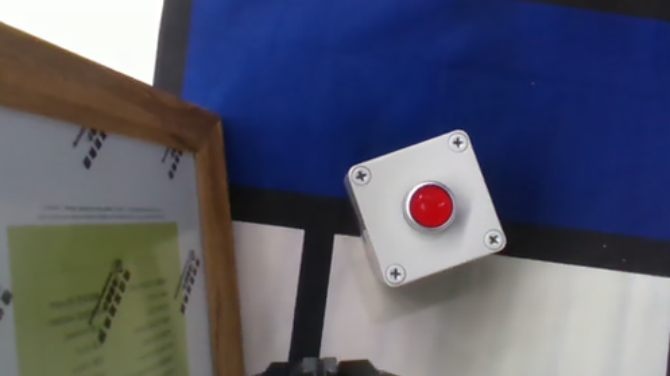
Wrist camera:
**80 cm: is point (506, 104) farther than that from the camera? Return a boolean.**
False

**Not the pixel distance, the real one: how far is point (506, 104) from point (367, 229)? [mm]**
Approx. 164 mm.

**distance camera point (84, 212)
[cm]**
Approx. 27.8 cm.

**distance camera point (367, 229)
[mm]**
Approx. 349 mm.

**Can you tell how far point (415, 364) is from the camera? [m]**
Approx. 0.426 m.

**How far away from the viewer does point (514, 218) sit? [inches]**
Approx. 17.2 in.

